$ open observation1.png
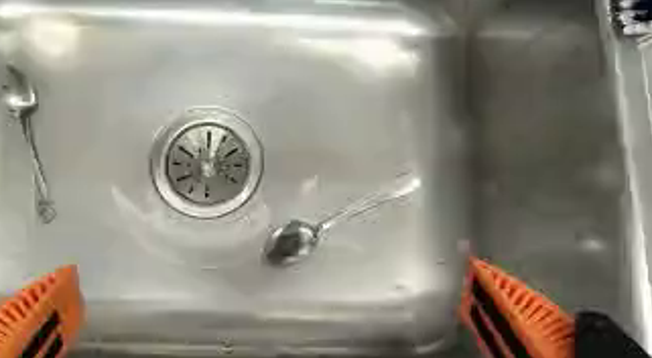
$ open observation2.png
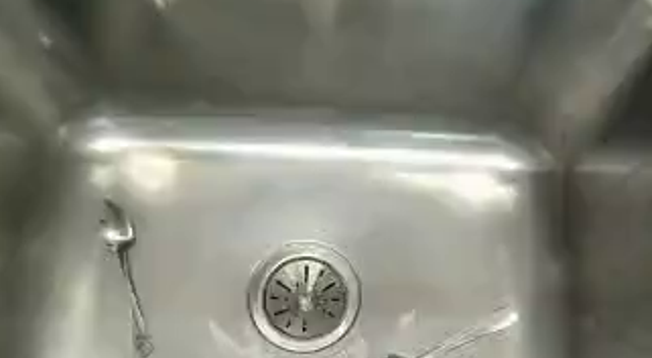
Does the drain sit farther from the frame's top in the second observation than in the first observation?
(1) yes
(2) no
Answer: (1)
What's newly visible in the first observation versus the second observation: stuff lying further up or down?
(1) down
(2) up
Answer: (1)
